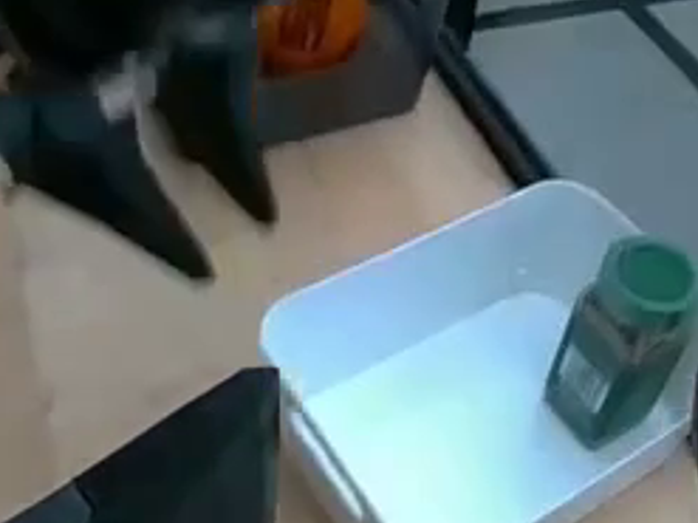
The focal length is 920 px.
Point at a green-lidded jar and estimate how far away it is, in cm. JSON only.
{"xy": [628, 332], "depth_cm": 39.3}
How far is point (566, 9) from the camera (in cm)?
228.5
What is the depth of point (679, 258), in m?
0.400
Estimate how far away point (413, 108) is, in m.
0.634
